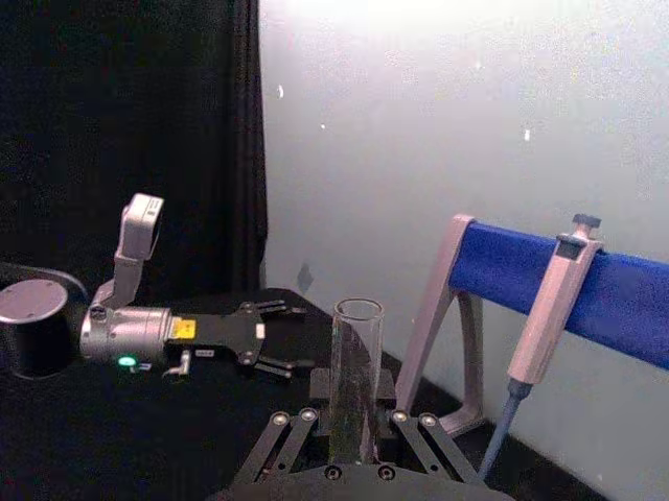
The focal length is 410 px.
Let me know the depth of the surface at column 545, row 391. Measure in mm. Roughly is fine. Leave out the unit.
476
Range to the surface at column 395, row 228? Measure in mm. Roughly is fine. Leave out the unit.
673
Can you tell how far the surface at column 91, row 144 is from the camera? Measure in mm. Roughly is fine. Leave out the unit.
868
